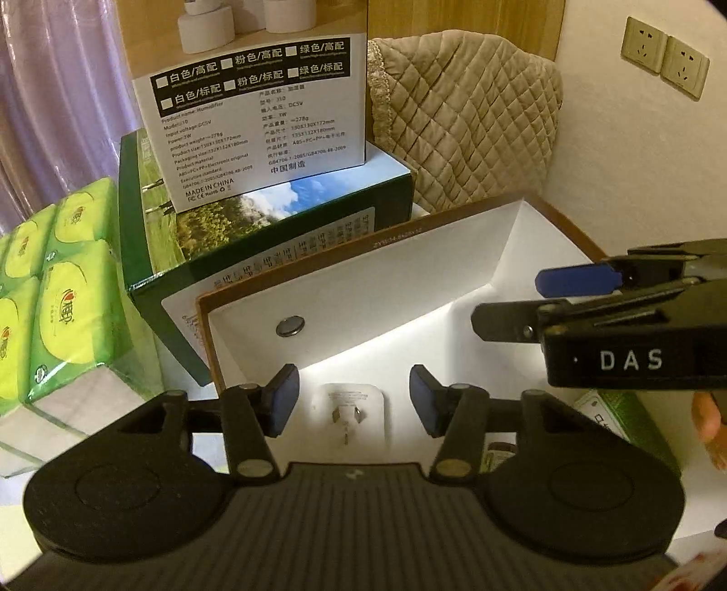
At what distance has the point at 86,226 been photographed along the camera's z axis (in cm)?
24.1

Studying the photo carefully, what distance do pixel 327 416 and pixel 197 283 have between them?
0.12 meters

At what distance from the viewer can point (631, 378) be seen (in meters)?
0.07

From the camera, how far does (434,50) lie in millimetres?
331

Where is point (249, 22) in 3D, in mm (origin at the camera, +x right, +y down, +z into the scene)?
(-53, -134, 125)

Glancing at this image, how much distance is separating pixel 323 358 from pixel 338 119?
0.17 metres

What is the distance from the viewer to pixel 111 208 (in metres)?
0.27

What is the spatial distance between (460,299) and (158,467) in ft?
0.95

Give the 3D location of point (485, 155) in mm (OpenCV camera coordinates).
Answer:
(209, -216, 486)

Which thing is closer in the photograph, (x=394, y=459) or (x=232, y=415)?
(x=232, y=415)

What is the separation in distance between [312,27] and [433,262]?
17.5cm

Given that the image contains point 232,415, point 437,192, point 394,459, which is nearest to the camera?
point 232,415

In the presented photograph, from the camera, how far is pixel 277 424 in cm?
10.2

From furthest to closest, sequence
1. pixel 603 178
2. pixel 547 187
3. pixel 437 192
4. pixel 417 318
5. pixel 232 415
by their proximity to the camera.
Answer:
pixel 547 187 → pixel 603 178 → pixel 437 192 → pixel 417 318 → pixel 232 415

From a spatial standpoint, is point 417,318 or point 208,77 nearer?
point 208,77

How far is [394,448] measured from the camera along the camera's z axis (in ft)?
0.74

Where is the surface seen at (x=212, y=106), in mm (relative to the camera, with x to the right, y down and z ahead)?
(-77, -100, 153)

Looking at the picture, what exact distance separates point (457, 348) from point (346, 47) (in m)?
0.24

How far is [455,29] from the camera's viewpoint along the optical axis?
0.34m

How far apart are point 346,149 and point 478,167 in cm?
36.4

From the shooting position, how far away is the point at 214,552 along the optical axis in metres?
0.04

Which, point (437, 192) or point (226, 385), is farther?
point (437, 192)

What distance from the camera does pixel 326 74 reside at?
0.540ft
